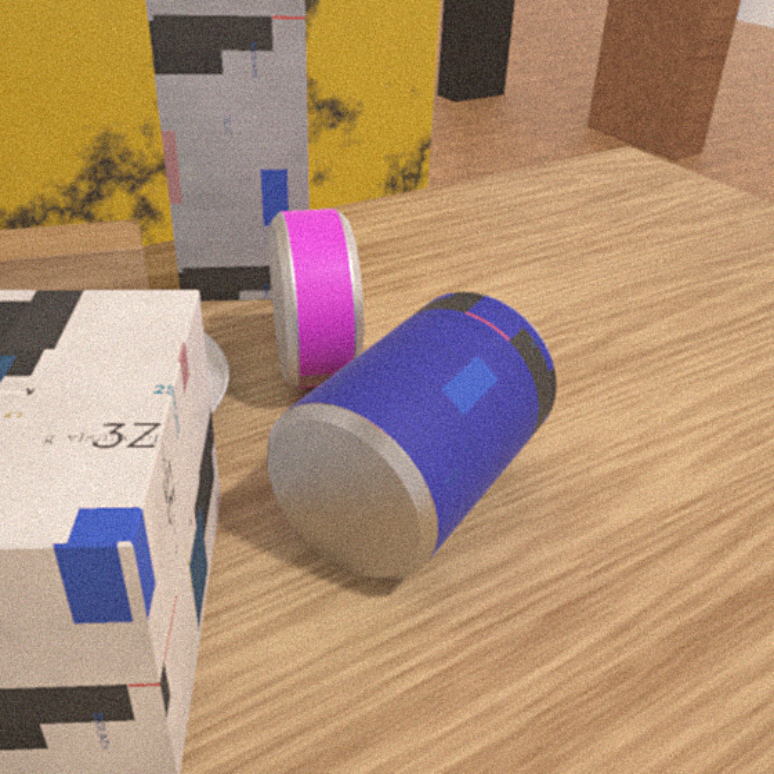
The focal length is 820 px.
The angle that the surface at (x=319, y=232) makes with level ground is 17 deg.
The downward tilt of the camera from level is 34 deg.
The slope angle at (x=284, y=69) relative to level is 90 deg.
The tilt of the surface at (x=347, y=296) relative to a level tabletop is 61 deg.
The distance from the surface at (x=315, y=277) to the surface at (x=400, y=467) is 12.4 cm.
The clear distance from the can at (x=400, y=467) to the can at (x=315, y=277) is 1.5 cm.
